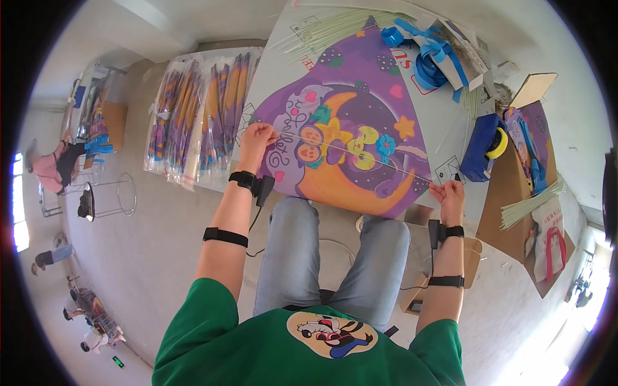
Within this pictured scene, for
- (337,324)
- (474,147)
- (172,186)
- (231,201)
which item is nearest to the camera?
(337,324)

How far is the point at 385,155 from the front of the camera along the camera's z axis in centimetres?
47.3

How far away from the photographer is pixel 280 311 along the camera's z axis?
339mm

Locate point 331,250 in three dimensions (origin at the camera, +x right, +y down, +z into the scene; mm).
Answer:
(80, 268, 989)

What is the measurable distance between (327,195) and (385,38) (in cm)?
48.9

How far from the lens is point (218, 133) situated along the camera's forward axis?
0.803 m

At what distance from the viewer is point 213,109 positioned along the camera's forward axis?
0.787 meters

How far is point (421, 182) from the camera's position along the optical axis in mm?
474

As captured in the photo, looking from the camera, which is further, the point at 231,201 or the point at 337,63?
the point at 337,63

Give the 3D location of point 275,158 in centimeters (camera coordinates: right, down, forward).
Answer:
(-10.4, -10.1, 49.6)

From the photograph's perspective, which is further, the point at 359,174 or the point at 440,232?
the point at 359,174

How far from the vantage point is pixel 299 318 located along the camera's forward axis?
0.303 m

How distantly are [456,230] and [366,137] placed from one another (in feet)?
1.050

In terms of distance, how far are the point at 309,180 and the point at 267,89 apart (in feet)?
0.911

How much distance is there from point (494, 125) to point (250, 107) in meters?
0.677

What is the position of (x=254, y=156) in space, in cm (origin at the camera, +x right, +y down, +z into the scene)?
(-13.3, -9.0, 40.9)

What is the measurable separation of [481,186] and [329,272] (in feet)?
2.762

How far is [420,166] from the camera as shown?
0.471 metres

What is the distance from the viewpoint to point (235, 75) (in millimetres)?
768

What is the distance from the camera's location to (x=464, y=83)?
0.384 m

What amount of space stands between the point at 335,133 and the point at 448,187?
320 millimetres

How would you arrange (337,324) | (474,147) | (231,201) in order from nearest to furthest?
(337,324), (231,201), (474,147)
